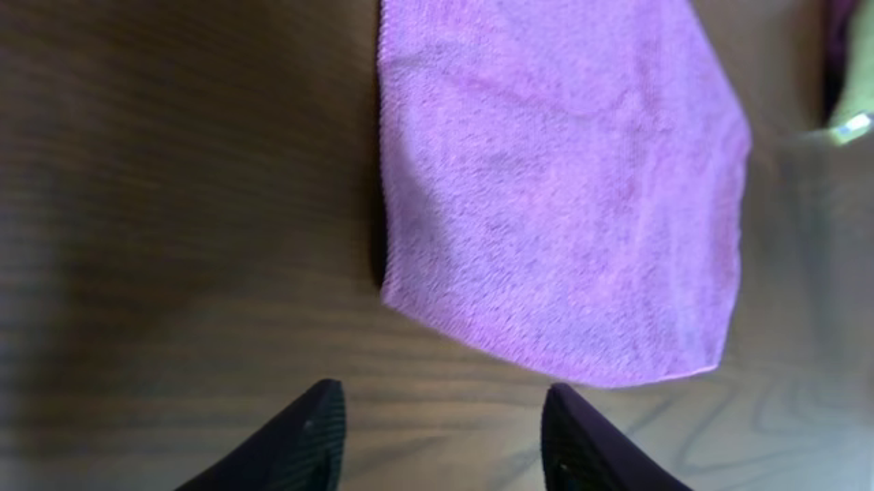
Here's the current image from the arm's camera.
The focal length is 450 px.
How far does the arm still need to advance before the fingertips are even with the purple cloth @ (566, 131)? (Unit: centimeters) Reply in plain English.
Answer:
The approach depth from the fingertips to the purple cloth @ (566, 131) is about 14.5 cm.
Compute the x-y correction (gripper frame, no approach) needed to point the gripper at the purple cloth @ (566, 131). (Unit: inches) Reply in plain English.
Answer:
The in-plane displacement from the gripper axis to the purple cloth @ (566, 131) amounts to 2.4 in right and 1.1 in up.
